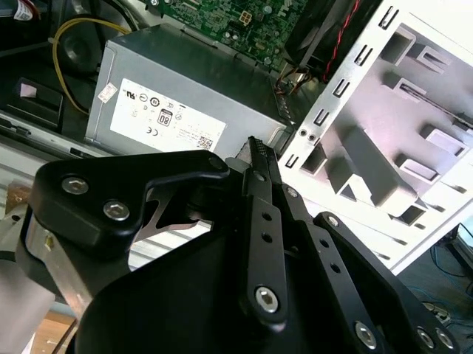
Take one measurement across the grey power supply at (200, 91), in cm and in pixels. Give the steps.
Actual size ≈ 14.4 cm
Edges: (97, 88), (273, 94)
Size in the image = sqrt((273 - 97)^2 + (94 - 88)^2) = 176 px
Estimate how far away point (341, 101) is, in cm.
18.6
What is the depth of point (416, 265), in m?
1.609
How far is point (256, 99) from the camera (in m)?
0.232
